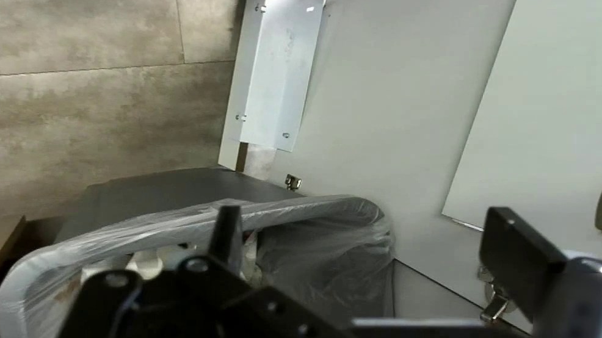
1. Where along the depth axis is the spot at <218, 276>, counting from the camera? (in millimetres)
109
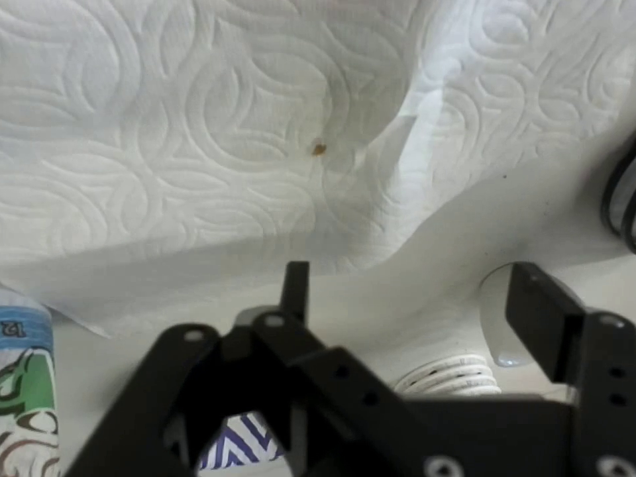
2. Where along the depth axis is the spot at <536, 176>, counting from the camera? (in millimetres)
248
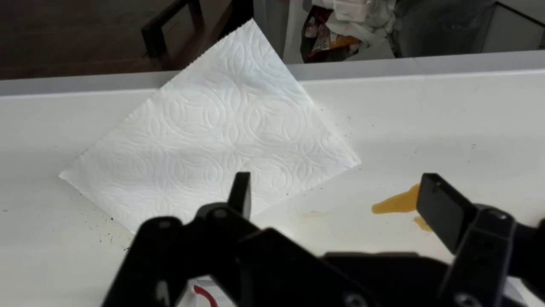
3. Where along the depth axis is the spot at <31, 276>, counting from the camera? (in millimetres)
505
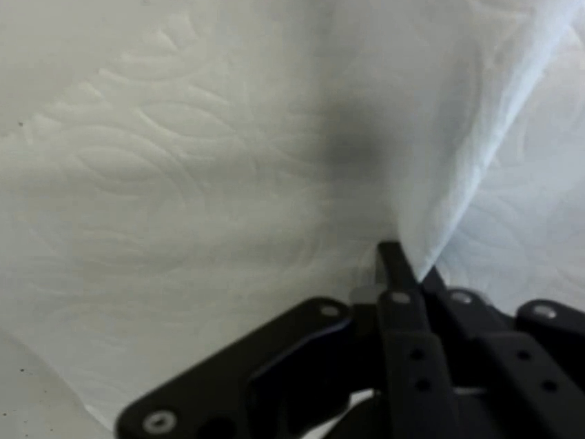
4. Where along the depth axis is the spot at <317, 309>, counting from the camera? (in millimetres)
118
